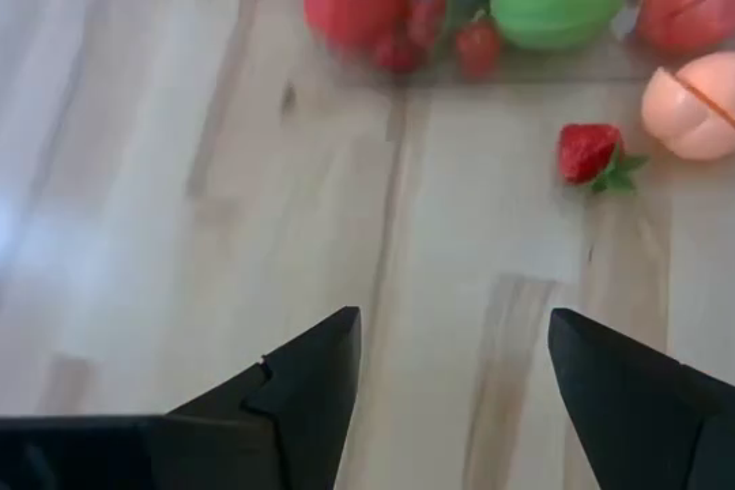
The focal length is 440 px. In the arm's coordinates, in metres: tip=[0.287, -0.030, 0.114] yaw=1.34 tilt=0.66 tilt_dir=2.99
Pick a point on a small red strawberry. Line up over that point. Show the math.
Small red strawberry: at (588, 151)
Spot straight below the gripper: (451, 357)
Error right in the picture ≈ 0.067 m
Error up in the picture ≈ 0.093 m
Picture right, in the arm's axes = (cos(yaw), sin(yaw)) = (cos(1.34), sin(1.34)) = (0.229, 0.973)
Picture up, in the arm's axes = (-sin(yaw), cos(yaw)) = (-0.973, 0.229)
Move = error right * picture right + error up * picture up = 0.067 * (0.229, 0.973) + 0.093 * (-0.973, 0.229) = (-0.075, 0.086) m
Target = tip + move = (0.287, -0.030) + (-0.075, 0.086) = (0.212, 0.056) m
Length of the move = sqrt((-0.075)^2 + 0.086^2) = 0.114 m
Lined up before the move (within 0.02 m)? 0.114 >= 0.02, so no
